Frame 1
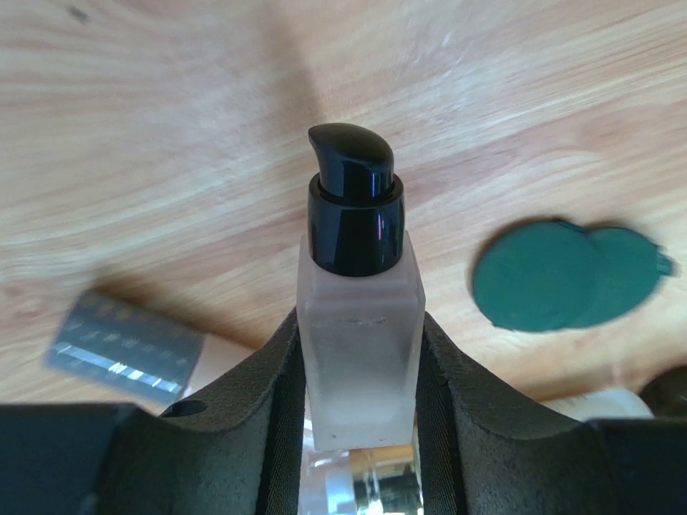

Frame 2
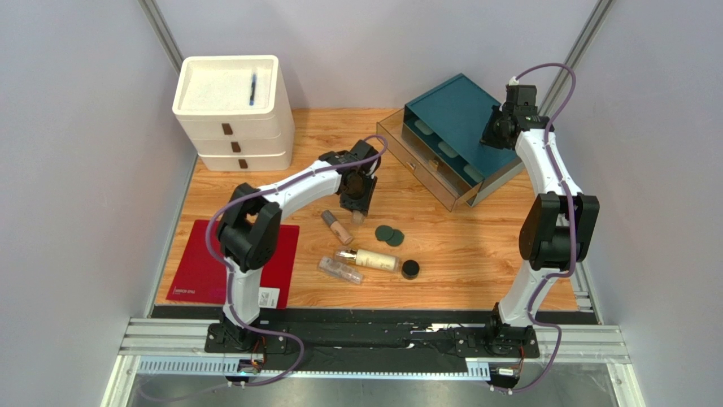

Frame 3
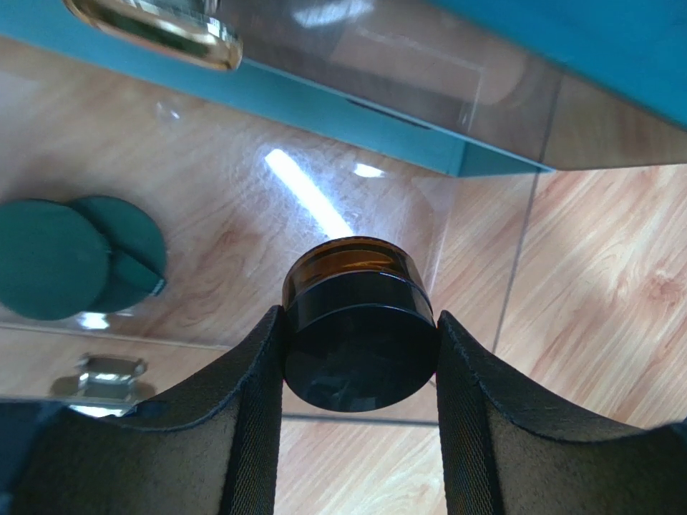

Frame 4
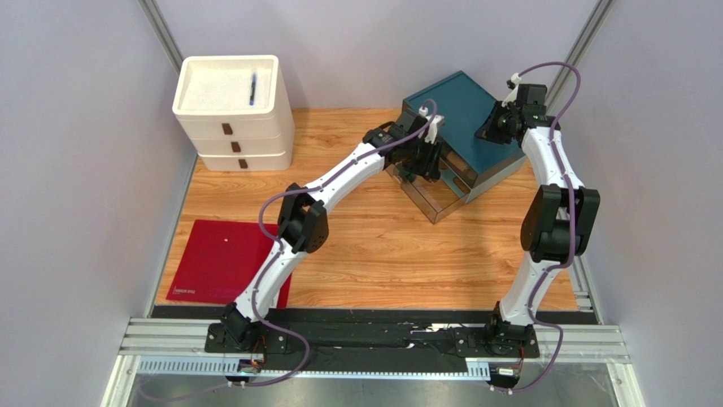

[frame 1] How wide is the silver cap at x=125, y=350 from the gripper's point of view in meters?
About 0.030 metres.
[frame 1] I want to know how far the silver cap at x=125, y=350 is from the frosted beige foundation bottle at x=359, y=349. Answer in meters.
About 0.097 metres.
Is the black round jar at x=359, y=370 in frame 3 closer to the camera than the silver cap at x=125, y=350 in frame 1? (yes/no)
Yes.
